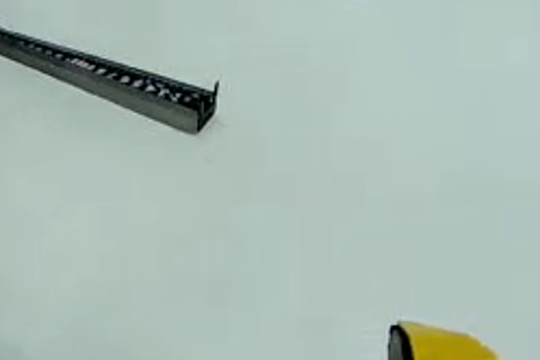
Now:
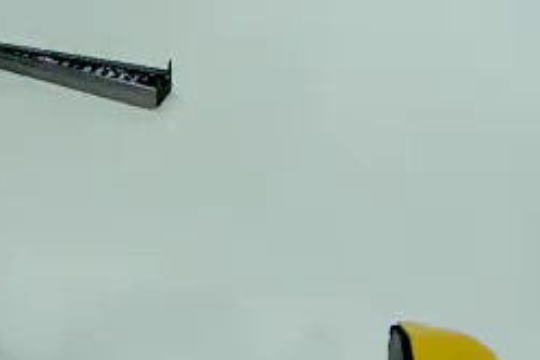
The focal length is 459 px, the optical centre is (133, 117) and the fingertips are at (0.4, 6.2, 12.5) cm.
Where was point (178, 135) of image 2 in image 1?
[216, 162]
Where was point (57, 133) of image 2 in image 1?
[85, 148]
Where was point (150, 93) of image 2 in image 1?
[192, 116]
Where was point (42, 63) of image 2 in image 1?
[76, 67]
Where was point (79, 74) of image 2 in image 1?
[115, 84]
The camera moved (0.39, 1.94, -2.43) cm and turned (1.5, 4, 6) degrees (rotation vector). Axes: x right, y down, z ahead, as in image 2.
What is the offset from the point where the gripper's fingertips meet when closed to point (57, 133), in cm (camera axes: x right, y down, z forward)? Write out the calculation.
Same point in image 1: (85, 148)
Lens distortion: small
Without the rotation = (85, 148) rotated by (-1.5, -4, -6) degrees = (56, 167)
Shift in y = 167 - 133 = 34 px
Pixels from centre = 167 - 117 = 50 px
Depth = (focal length * move down - pixels from centre * move ahead) / shift = (459 * 1.94 - 50 * (-2.43)) / 34 = (890.46 - (-121.5)) / 34 = 1011.96 / 34 = 29.8 cm
Right of the camera = (x - centre x) * depth / focal length = (57 - 133) * 29.8 / 459 = -4.9 cm
Down from the camera = (y - centre y) * depth / focal length = (133 - 117) * 29.8 / 459 = 1.0 cm
Offset = (right, down, depth) - fingertips = (-4.9, 1.0, 29.8) - (0.4, 6.2, 12.5) = (-5.3, -5.2, 17.3) cm
Would the fingertips close on that exact spot? no
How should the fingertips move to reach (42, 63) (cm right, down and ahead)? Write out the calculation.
Same point in image 1: (76, 67)
Lens distortion: small
Without the rotation = (76, 67) rotated by (-1.5, -4, -6) degrees = (39, 87)
Shift in y = 87 - 63 = 24 px
Pixels from centre = 87 - 117 = -30 px
Depth = (focal length * move down - pixels from centre * move ahead) / shift = (459 * 1.94 - (-30) * (-2.43)) / 24 = (890.46 - 72.9) / 24 = 817.56 / 24 = 34.1 cm
Right of the camera ≈ -6.9 cm
Down from the camera ≈ -4.0 cm
Offset = (right, down, depth) - fingertips = (-6.9, -4.0, 34.1) - (0.4, 6.2, 12.5) = (-7.3, -10.2, 21.6) cm
Would the fingertips close on that exact spot? no
